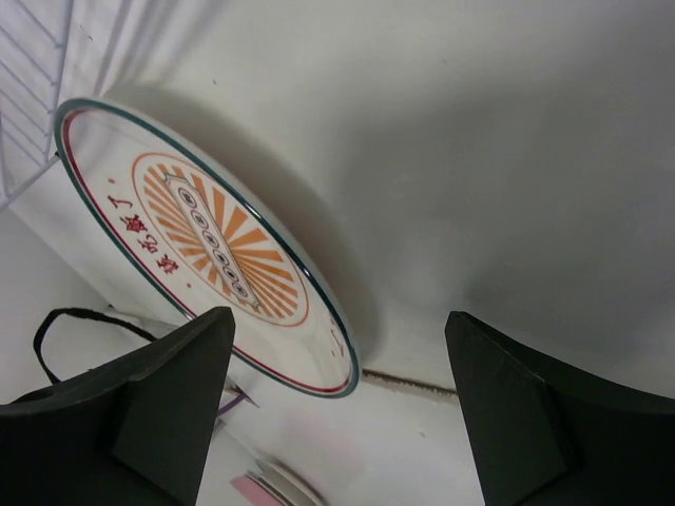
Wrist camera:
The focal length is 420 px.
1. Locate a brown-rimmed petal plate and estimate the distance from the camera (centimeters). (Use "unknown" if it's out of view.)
unknown
2. Give me the range from the camera to the point at 443,287.
~14.5 centimeters.
